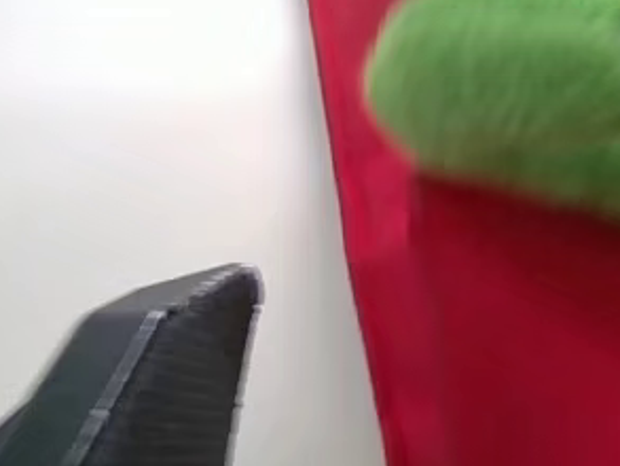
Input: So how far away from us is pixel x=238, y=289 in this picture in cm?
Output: 9.8 cm
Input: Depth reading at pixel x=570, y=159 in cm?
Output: 11.8 cm
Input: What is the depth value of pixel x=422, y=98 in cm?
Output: 12.4 cm
